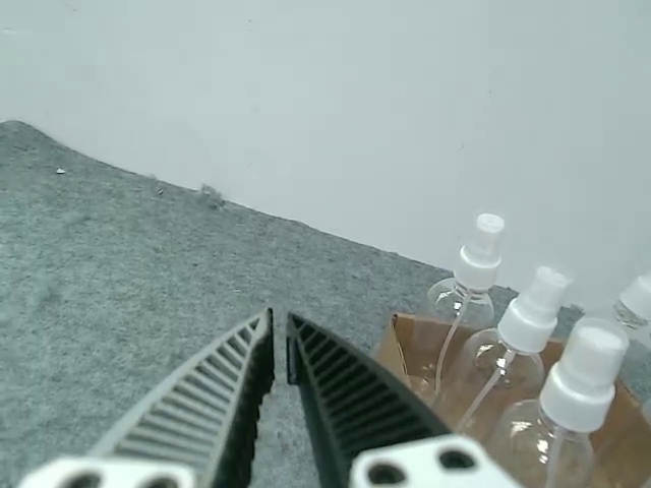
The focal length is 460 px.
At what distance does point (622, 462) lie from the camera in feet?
0.984

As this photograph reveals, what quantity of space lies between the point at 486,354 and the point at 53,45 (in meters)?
0.497

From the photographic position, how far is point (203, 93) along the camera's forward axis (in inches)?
17.85

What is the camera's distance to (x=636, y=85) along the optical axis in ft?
1.210

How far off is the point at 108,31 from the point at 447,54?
1.061ft

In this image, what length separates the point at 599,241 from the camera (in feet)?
1.444

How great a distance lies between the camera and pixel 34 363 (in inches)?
9.81

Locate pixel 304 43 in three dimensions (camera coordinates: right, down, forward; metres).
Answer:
(-0.018, -0.184, 0.414)

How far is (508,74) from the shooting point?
1.278 ft

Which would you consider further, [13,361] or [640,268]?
[640,268]

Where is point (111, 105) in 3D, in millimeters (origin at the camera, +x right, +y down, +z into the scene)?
(-224, -150, 484)

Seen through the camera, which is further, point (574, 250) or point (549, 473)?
point (574, 250)

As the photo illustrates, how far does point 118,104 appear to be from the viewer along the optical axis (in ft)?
1.580

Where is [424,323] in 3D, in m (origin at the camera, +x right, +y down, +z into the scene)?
(0.064, 0.048, 0.291)

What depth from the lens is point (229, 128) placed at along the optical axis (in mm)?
465

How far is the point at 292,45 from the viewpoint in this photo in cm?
41.6

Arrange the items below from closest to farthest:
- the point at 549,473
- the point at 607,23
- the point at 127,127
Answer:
the point at 549,473 → the point at 607,23 → the point at 127,127

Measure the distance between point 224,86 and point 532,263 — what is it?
0.357 meters

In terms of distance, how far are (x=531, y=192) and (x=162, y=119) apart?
0.376 metres

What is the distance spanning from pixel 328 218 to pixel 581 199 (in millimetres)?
242

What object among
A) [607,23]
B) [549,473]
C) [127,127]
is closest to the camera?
[549,473]

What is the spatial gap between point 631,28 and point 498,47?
3.81 inches
